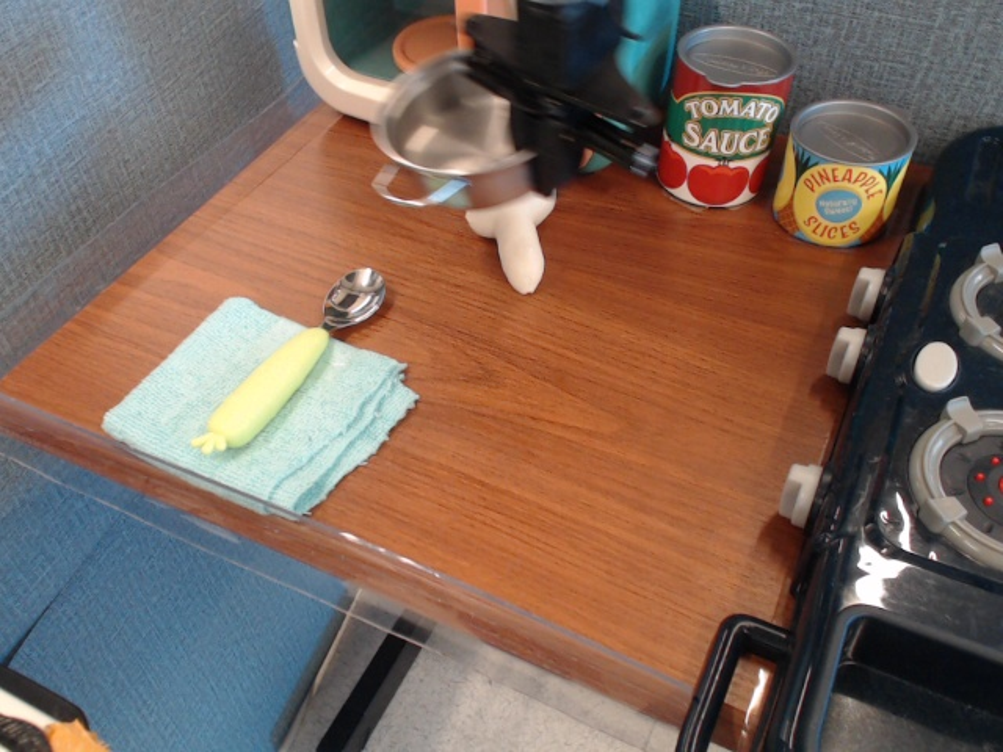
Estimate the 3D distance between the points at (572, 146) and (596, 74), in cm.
3.2
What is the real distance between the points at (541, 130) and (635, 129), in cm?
6.2
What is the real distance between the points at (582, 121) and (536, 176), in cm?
5.3
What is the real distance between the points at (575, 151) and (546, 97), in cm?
2.8
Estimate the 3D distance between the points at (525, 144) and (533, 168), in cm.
1.9
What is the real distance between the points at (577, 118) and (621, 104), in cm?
2.4
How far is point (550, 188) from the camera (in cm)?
44.9
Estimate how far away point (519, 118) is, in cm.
42.7
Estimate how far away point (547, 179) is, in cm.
44.5
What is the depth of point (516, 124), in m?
0.432
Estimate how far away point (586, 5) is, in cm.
36.6
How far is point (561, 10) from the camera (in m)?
0.364
